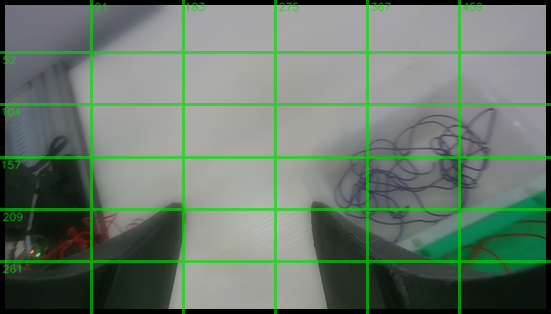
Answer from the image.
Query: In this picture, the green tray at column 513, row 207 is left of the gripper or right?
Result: Right
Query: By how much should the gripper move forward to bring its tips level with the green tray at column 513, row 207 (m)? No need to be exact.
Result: 0.04m
